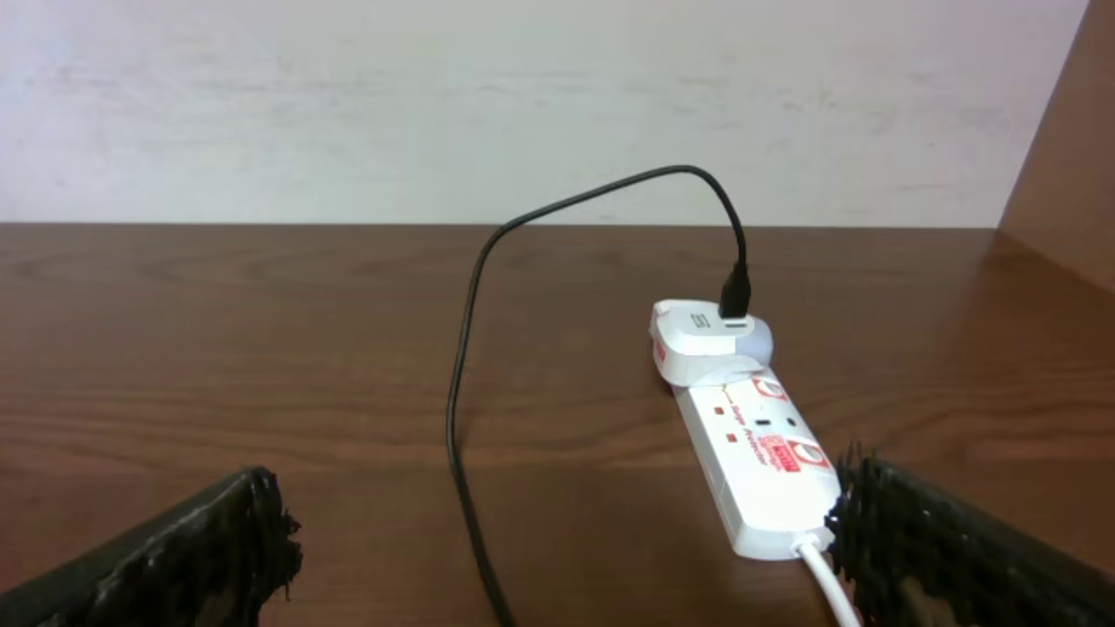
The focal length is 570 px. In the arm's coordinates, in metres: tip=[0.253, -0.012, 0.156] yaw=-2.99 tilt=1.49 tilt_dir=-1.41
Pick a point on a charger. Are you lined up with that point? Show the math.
Charger: pixel (455, 384)
Going straight down, the gripper lands: below the image
Error right in the image: about -0.065 m
Error up in the image: about 0.235 m
Image right, in the arm's axes = (cos(yaw), sin(yaw)) = (cos(-2.99), sin(-2.99)) = (-0.989, -0.151)
Image up, in the arm's axes = (-sin(yaw), cos(yaw)) = (0.151, -0.989)
Move = error right * image right + error up * image up = -0.065 * (-0.989, -0.151) + 0.235 * (0.151, -0.989) = (0.100, -0.223) m
Target = tip + move = (0.253, -0.012) + (0.100, -0.223) = (0.353, -0.235) m
Length of the move = sqrt(0.100^2 + (-0.223)^2) = 0.244 m
Lined up (within 0.02 m)? 0.244 >= 0.02, so no
